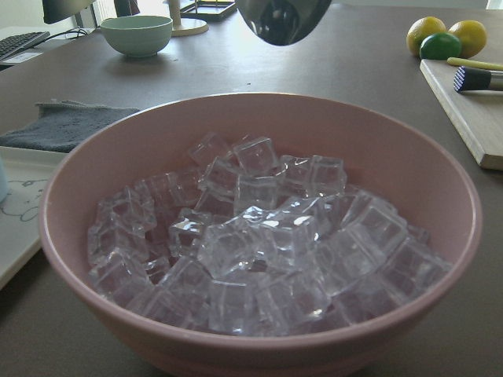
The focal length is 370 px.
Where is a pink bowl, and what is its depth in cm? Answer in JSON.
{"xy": [390, 159], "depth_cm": 22.8}
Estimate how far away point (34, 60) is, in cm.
69.1
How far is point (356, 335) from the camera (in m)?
0.105
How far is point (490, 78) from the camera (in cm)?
46.3
